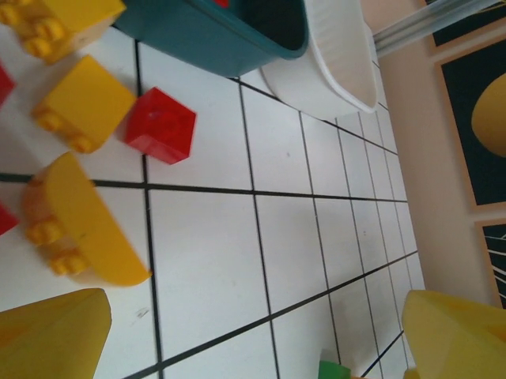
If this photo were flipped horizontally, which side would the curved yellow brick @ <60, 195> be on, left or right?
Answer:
Right
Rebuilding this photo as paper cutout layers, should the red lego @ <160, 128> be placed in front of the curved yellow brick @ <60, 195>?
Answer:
No
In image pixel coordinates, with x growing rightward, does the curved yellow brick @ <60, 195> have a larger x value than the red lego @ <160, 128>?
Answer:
No
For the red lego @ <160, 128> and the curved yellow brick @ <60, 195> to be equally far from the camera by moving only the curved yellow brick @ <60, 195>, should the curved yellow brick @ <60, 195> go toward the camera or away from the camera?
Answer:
Away from the camera
